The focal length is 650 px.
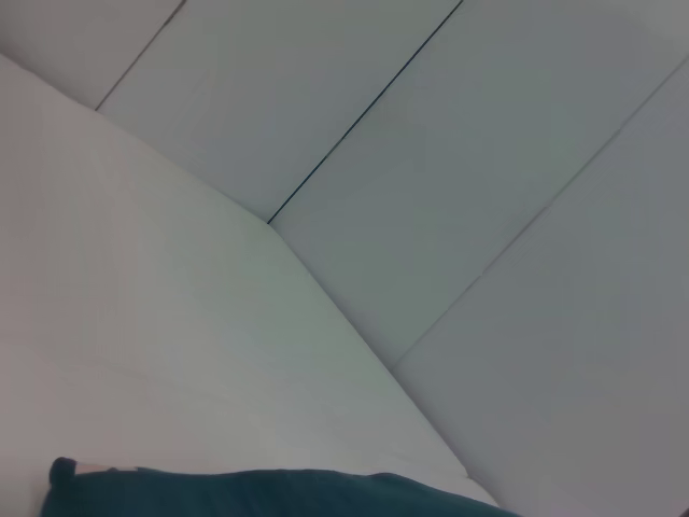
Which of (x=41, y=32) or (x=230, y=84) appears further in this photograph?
(x=230, y=84)

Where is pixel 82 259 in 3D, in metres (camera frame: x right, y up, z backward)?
(-0.192, 0.003, -0.498)

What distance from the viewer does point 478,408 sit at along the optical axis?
89.0 centimetres

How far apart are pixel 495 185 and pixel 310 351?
16.48 inches

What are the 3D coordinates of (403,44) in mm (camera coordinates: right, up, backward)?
(112, 373, -1124)

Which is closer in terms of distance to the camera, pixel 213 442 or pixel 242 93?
pixel 213 442

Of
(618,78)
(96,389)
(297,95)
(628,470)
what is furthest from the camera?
(297,95)

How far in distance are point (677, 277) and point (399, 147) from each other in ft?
1.582

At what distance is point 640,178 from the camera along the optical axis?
87.2 cm

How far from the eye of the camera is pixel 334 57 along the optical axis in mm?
1068

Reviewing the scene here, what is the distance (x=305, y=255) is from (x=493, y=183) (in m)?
0.350

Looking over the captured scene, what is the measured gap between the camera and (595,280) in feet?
2.822

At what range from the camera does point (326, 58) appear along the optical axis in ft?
3.485

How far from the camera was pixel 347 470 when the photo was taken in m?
0.545

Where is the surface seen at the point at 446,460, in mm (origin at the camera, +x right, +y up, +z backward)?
(134, -243, -811)

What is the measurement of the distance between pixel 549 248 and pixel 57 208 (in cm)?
63.8

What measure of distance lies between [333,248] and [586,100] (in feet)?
1.490

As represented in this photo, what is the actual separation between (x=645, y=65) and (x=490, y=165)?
0.245m

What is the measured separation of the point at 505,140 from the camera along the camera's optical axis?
1002mm

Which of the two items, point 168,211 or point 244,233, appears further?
point 244,233

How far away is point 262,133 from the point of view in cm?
108.5

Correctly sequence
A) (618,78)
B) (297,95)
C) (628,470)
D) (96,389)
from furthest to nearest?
(297,95), (618,78), (628,470), (96,389)

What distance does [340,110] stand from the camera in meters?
1.143
